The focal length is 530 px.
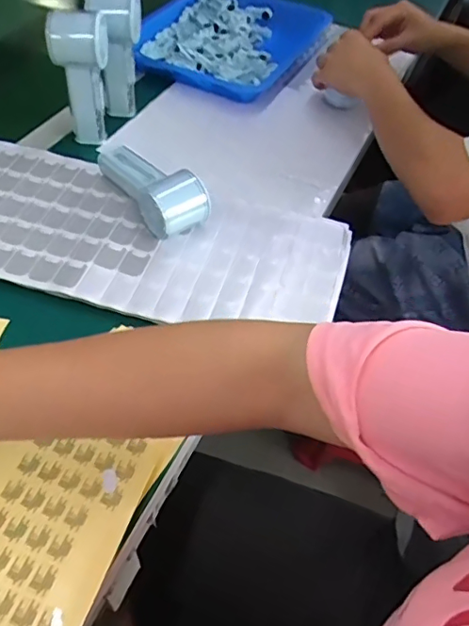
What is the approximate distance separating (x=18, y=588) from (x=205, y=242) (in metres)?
0.357

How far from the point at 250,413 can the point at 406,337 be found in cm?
10.8

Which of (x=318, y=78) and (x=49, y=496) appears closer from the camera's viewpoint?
(x=49, y=496)

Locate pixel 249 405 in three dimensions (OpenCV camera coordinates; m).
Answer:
(0.009, 0.060, 0.339)

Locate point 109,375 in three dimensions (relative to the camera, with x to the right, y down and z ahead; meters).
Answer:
(-0.080, 0.040, 0.336)

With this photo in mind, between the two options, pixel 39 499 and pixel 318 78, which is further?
pixel 318 78

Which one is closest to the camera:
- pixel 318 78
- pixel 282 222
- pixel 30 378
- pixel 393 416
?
pixel 393 416

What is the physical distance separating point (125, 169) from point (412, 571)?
0.488m

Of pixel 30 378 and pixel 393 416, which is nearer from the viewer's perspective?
pixel 393 416

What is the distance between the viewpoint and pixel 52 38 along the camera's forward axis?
0.575 metres

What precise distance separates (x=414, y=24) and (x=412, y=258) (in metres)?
0.322

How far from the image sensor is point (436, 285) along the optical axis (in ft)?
2.559

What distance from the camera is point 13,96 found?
40.84 inches

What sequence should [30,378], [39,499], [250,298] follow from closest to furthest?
1. [30,378]
2. [39,499]
3. [250,298]

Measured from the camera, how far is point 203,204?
546 mm

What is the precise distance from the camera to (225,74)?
0.792m

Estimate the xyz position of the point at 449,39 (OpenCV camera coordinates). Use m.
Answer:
(0.312, -0.397, 0.778)

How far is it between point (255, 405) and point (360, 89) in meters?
0.538

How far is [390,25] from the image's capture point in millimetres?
776

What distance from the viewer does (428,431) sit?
0.269 metres

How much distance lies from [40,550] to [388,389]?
25.5 centimetres

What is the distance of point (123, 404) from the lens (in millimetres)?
341

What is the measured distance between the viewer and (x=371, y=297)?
84.2cm
